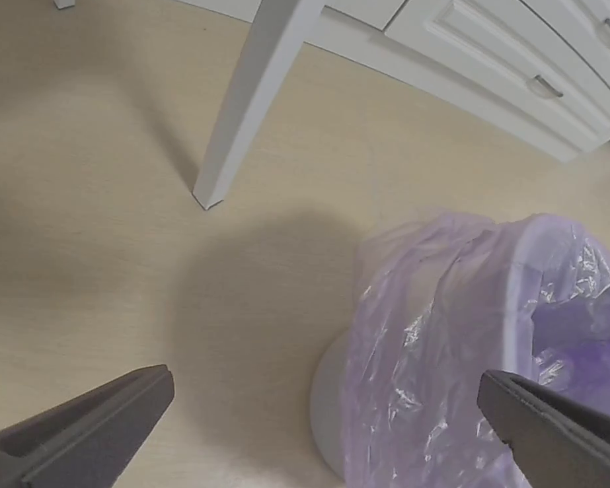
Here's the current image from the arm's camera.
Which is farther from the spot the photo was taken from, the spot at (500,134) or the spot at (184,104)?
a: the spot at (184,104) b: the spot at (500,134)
b: the spot at (500,134)
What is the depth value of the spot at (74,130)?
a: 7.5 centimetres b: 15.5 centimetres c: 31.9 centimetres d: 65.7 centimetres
c: 31.9 centimetres
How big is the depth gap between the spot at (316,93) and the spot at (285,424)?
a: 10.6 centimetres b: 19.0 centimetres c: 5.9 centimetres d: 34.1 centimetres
b: 19.0 centimetres
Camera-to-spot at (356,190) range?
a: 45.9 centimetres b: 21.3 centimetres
a: 45.9 centimetres
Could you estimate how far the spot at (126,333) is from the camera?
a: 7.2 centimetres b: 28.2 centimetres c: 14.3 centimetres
b: 28.2 centimetres
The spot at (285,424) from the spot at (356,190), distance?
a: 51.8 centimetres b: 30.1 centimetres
b: 30.1 centimetres
